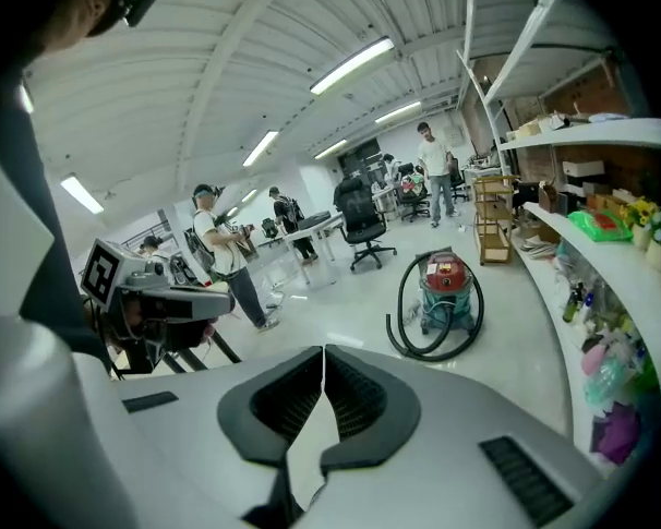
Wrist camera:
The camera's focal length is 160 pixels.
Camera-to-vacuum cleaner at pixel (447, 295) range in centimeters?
About 82 centimeters.
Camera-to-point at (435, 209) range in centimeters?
About 269 centimeters.
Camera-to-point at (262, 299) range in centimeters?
About 260 centimeters.
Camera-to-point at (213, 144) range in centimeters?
About 227 centimeters.
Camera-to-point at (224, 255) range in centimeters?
About 137 centimeters.
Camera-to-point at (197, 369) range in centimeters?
About 73 centimeters.
